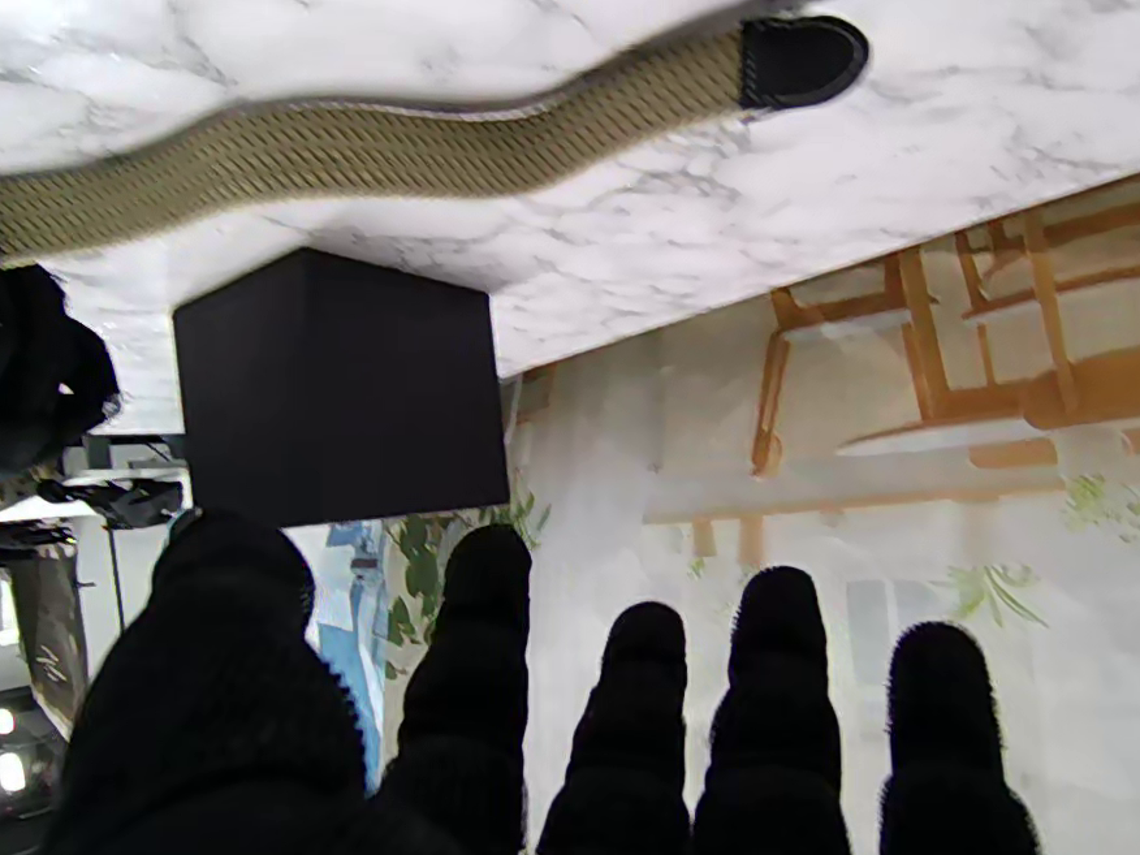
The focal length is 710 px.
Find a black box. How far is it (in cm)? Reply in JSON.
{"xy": [333, 350], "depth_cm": 38.5}
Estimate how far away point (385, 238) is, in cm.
37.2
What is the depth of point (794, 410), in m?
0.71
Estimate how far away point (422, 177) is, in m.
0.26
